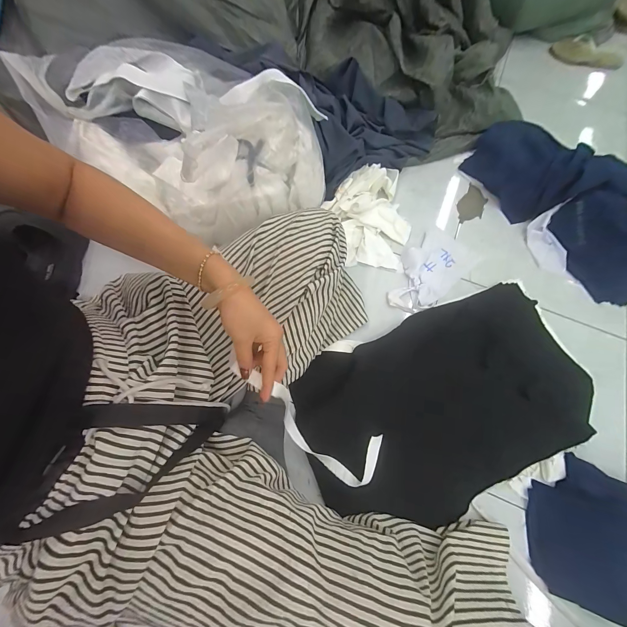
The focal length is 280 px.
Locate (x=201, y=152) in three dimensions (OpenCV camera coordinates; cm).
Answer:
(-15.7, -22.7, 38.9)

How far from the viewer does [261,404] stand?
1.508 feet

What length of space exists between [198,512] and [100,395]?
179mm

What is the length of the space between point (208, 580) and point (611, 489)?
0.602 m

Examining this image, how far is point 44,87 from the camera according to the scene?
407 mm

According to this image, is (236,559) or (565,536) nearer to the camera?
(236,559)

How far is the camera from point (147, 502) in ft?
1.048

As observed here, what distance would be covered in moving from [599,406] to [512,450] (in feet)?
0.703

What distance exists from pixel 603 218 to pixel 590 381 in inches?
13.82

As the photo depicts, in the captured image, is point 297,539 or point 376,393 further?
point 376,393

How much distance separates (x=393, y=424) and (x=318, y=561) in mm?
237

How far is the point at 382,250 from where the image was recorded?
646 mm

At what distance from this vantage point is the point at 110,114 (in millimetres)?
461

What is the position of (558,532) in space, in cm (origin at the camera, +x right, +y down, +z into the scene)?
(38.5, 34.4, 43.4)

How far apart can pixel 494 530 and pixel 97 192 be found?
71.9cm

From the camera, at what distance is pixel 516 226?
67.3cm

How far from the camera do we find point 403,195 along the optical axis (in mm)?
702

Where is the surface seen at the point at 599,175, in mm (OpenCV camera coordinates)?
(608, -294, 586)

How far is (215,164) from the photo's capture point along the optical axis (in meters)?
0.484

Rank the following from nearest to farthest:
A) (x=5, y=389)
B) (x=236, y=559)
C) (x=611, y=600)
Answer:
1. (x=5, y=389)
2. (x=236, y=559)
3. (x=611, y=600)

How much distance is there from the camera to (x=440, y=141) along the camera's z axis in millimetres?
763

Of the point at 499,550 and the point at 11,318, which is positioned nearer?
the point at 11,318

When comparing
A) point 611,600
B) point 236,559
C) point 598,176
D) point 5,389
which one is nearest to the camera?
point 5,389
